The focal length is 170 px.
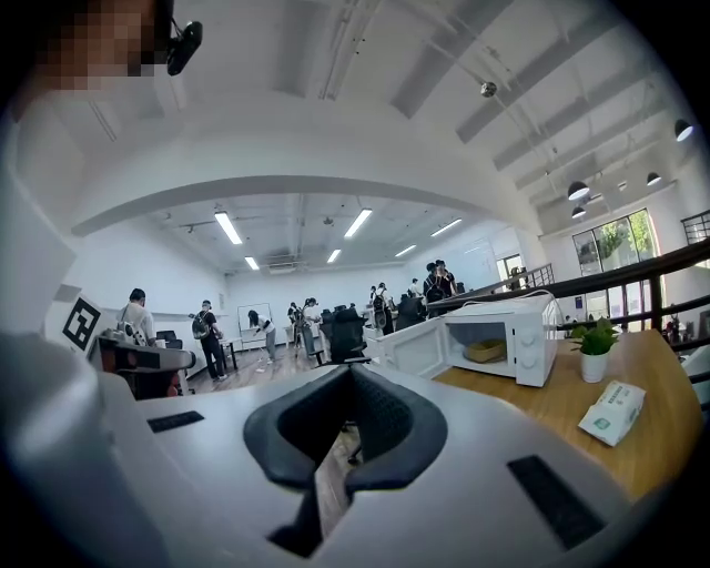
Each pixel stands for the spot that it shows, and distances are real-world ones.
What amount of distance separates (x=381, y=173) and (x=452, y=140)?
236.8 centimetres

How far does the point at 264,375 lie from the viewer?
2947 millimetres

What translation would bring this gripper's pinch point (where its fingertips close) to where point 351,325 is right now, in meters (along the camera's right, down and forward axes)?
(-0.022, 0.561, 2.132)

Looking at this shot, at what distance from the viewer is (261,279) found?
5.502 metres

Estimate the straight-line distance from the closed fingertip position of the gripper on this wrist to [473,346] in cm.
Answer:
81.6

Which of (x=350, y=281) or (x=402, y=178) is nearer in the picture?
(x=402, y=178)

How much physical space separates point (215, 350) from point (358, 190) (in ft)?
14.189

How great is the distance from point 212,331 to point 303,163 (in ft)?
13.491

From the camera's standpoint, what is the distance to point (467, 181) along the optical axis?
2.099 meters

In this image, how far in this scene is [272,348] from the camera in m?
3.902

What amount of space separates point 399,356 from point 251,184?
60.16 inches

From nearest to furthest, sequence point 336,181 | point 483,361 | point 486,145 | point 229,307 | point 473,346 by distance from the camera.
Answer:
point 483,361, point 473,346, point 336,181, point 486,145, point 229,307

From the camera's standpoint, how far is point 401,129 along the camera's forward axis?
173.1 cm

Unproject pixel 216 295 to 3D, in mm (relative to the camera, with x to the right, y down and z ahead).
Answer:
(-4434, 490, 4574)

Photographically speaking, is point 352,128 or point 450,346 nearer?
point 450,346

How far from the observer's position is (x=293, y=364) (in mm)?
3477

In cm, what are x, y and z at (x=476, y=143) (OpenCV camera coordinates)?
(249.5, -277.7, 236.2)

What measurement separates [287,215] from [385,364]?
3.866 m

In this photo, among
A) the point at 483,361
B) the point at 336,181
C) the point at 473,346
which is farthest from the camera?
the point at 336,181

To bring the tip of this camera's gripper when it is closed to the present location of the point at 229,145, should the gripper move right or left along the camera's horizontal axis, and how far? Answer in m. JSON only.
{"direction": "left", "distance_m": 1.022}

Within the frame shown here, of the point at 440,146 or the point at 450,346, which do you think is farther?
the point at 440,146

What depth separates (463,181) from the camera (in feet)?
6.672

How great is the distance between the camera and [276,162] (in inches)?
43.39

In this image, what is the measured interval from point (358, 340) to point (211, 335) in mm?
3532

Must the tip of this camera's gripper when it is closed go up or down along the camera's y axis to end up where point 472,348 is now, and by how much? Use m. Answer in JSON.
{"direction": "down", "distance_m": 0.259}

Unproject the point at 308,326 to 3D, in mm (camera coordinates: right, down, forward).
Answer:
(-1037, 1082, 3787)

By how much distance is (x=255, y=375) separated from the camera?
9.679ft
